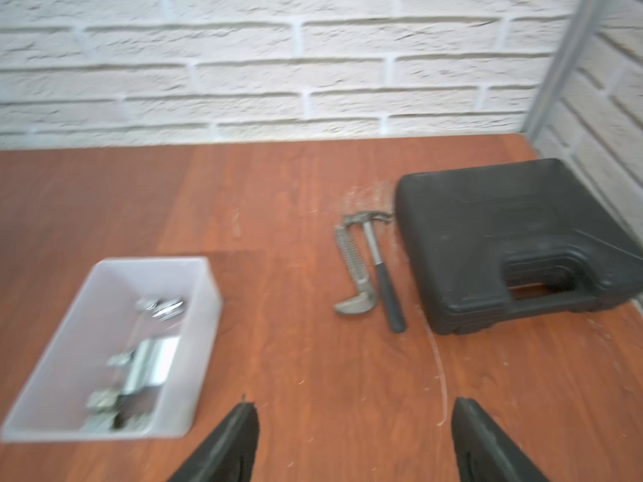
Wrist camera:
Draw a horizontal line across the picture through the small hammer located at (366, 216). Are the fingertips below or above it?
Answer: Below.
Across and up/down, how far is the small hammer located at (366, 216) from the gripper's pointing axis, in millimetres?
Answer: Right: 10 millimetres / down: 50 millimetres.
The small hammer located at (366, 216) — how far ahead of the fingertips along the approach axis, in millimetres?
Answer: 325 millimetres.
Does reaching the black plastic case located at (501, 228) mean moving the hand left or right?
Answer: Right.
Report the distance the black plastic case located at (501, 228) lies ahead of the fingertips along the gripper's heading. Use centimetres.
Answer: 25.0 centimetres.
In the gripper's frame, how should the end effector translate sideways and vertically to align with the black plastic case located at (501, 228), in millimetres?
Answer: Right: 164 millimetres / down: 37 millimetres.
